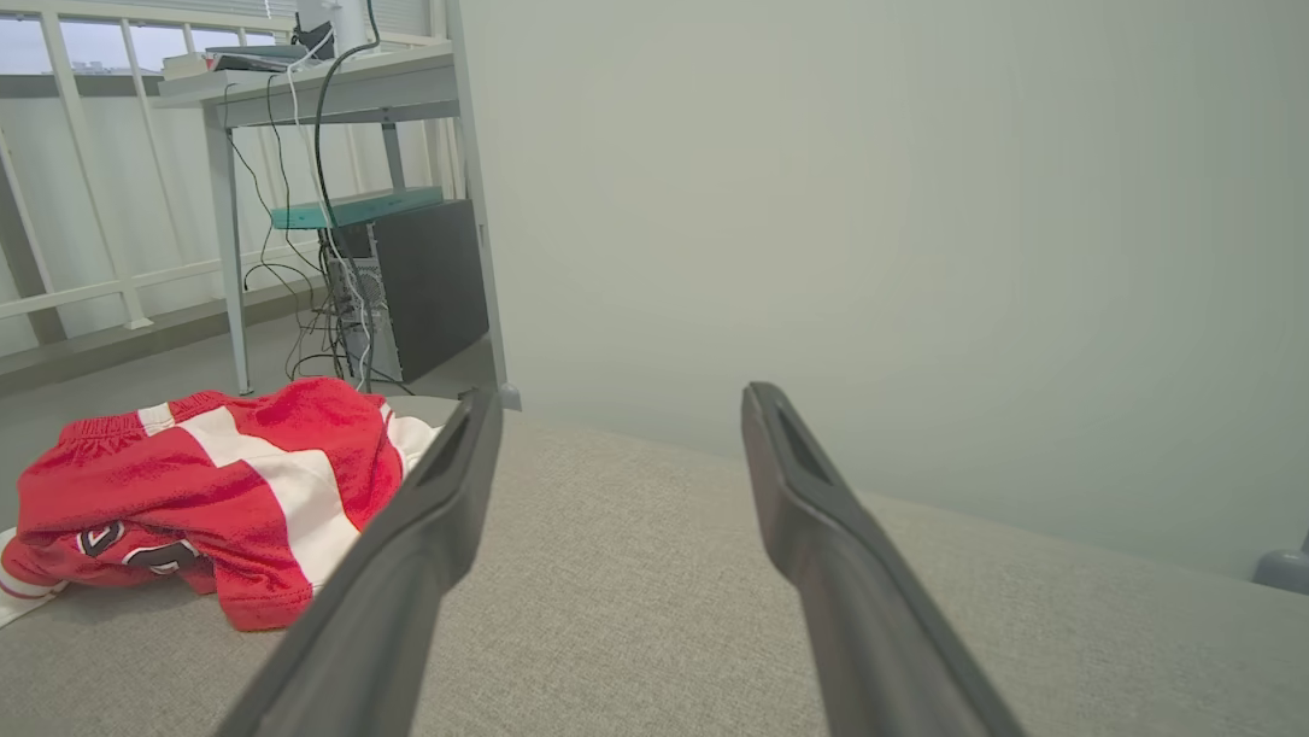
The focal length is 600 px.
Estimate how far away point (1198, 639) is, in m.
0.279
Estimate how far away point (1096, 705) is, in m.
0.245
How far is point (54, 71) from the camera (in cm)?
178.2
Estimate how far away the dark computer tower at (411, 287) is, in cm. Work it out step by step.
True size ≈ 45.6 cm
Endpoints: (394, 214), (430, 369)
Apparent size = sqrt((430 - 394)^2 + (369 - 214)^2) = 159 px
Depth = focal length * true size / apparent size = 600 * 45.6 / 159 = 172.1 cm
